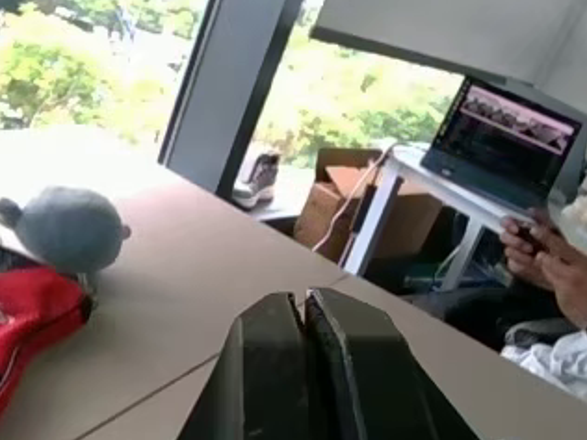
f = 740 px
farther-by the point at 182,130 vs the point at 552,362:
43.4 cm
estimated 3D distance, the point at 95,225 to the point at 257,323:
42.2 cm
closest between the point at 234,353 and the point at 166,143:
The point at 234,353
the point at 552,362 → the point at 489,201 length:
45.7 cm
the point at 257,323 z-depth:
8.4 cm
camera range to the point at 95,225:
48.6 cm
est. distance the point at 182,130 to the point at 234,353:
131.0 cm
